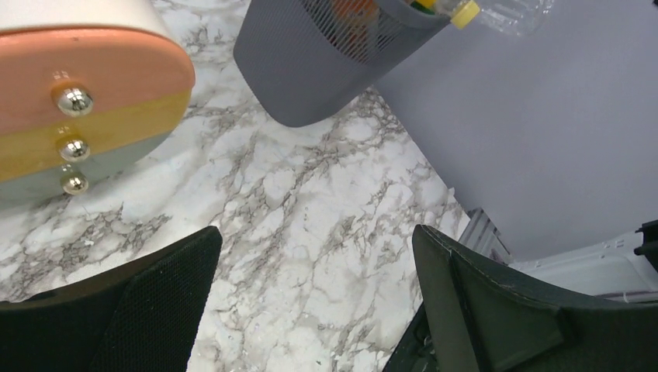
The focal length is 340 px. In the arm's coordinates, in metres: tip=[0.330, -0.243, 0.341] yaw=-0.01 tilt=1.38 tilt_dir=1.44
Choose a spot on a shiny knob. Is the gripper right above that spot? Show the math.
Shiny knob: at (74, 100)
Going straight down, the gripper lands at: (171, 312)
Offset right in the image ~ -0.121 m
Offset up in the image ~ 0.104 m
Image right, in the arm's axes = (cos(yaw), sin(yaw)) = (cos(-0.01), sin(-0.01)) = (1.000, -0.010)
Image up, in the arm's axes = (-sin(yaw), cos(yaw)) = (0.010, 1.000)
Move = offset right * image right + offset up * image up = -0.121 * (1.000, -0.010) + 0.104 * (0.010, 1.000) = (-0.120, 0.105) m
Target = tip + move = (0.330, -0.243) + (-0.120, 0.105) = (0.210, -0.138) m
Length of the move = sqrt((-0.120)**2 + 0.105**2) = 0.159 m
Lined up (within 0.02 m)? 0.159 >= 0.02, so no
